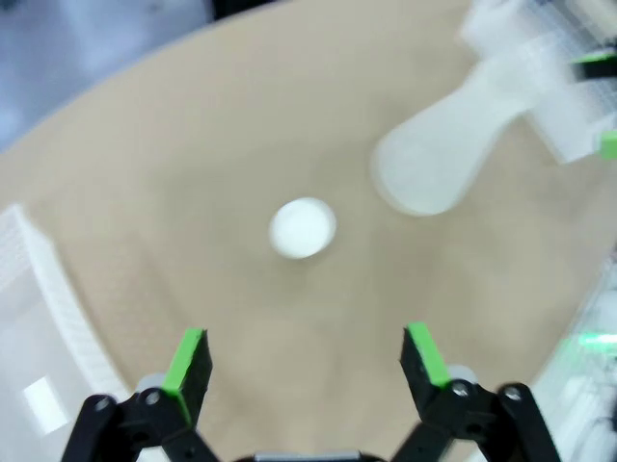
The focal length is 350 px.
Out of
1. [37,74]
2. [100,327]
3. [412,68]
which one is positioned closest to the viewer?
[100,327]

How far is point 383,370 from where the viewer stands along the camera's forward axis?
1.030 ft

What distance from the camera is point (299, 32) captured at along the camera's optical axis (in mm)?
404

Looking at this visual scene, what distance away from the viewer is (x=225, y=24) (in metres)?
0.390

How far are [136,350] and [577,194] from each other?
0.615 meters

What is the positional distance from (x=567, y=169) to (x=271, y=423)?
537 millimetres

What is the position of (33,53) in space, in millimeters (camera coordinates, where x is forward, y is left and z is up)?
(1260, 1484, 996)

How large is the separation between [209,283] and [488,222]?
317 mm

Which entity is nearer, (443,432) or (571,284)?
(443,432)

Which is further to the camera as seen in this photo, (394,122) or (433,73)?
(433,73)

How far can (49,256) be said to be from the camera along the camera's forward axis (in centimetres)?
26.4

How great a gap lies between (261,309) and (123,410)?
0.714 ft

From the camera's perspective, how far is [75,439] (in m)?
0.072

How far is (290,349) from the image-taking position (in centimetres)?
30.5

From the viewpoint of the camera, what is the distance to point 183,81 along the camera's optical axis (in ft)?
1.172

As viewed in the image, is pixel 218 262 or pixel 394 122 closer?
pixel 218 262

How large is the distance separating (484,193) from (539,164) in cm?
13.6

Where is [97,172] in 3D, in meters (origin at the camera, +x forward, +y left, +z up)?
(0.313, 0.218, 0.067)

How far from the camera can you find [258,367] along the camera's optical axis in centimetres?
29.5

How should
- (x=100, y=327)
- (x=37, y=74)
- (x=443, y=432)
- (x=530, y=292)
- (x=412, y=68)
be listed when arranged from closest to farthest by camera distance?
(x=443, y=432) < (x=100, y=327) < (x=530, y=292) < (x=412, y=68) < (x=37, y=74)

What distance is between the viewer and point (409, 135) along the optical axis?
1.265 feet

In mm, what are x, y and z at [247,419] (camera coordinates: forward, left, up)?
(280, 54, -163)

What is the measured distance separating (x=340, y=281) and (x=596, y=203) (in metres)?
0.462
